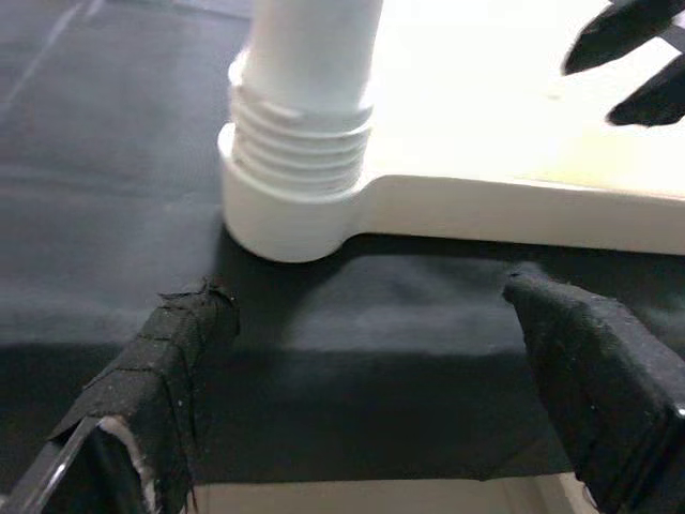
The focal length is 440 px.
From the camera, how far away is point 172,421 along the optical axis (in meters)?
0.068

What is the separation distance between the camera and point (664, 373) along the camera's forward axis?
62mm

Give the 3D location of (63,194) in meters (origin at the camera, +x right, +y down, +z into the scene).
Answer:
(-0.103, -0.023, 0.155)

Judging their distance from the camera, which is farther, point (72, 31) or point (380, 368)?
point (72, 31)

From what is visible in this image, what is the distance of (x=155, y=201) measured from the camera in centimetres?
16.4

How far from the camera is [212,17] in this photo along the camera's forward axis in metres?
0.270

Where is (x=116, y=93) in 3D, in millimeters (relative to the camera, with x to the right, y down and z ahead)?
(-108, -77, 199)

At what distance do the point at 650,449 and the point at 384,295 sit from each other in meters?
0.107

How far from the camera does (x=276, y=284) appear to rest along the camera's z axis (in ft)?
0.506

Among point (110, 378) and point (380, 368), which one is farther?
point (380, 368)

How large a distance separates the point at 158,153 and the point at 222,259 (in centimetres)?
6.2

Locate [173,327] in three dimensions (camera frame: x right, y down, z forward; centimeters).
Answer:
(-3.0, 1.2, 7.4)

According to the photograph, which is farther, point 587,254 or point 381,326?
point 587,254

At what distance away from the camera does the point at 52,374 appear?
0.128 m

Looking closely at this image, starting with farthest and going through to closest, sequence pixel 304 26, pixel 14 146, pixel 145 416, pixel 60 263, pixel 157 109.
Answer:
pixel 157 109 → pixel 14 146 → pixel 60 263 → pixel 304 26 → pixel 145 416

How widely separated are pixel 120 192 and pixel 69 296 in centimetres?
4.7

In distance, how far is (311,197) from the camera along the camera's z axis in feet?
0.471

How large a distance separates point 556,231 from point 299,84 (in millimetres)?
140

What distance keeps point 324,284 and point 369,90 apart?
0.226ft

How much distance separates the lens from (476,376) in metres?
0.158

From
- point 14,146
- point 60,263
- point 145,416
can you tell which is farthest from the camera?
point 14,146

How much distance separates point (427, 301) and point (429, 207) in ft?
0.131

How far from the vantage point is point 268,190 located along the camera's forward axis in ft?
0.464
